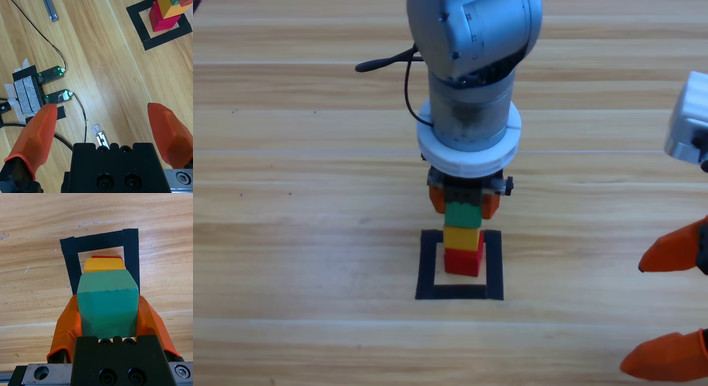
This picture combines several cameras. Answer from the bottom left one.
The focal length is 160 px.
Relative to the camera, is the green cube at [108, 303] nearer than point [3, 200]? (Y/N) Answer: Y
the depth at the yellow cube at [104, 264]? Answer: 15.8 cm
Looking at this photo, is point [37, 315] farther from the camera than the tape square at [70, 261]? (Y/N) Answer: Y
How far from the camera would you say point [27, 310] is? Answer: 26.1 cm
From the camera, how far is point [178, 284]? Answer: 22.8 cm
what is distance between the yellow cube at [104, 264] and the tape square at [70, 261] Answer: 7.9 cm
